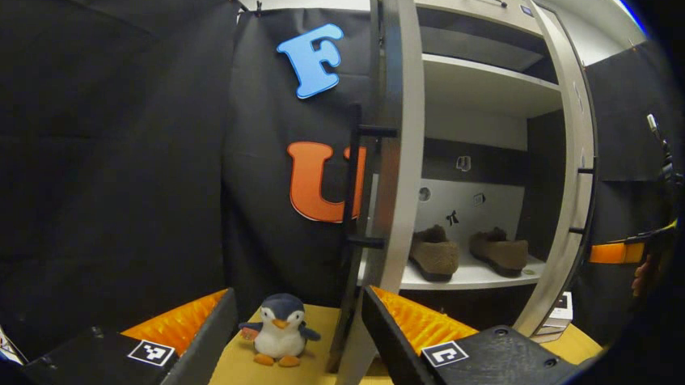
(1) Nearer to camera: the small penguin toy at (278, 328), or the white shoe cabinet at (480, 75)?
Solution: The white shoe cabinet.
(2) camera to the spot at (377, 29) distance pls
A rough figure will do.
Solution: 42 centimetres.
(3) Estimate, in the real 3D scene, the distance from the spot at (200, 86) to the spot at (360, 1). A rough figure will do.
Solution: 89 centimetres.
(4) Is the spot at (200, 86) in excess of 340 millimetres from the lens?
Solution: Yes.
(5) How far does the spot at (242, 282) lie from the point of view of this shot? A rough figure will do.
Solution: 103 centimetres.
